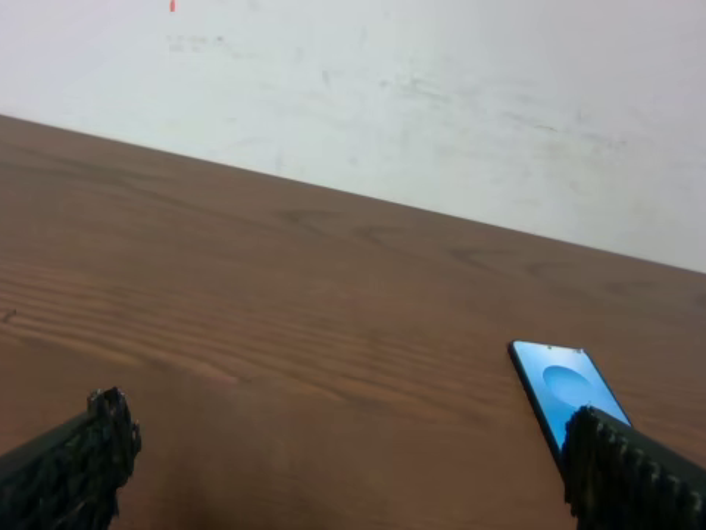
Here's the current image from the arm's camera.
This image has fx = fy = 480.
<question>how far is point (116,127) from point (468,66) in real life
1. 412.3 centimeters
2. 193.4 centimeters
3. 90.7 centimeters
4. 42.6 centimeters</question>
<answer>4</answer>
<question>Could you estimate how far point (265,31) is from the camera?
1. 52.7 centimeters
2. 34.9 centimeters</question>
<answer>1</answer>
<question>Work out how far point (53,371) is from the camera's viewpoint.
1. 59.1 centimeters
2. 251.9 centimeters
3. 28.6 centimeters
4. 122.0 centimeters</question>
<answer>3</answer>
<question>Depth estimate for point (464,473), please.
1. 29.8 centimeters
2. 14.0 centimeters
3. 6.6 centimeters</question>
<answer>1</answer>
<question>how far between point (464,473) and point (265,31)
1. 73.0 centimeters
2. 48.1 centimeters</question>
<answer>2</answer>
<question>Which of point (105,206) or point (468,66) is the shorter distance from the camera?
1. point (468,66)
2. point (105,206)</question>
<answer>2</answer>
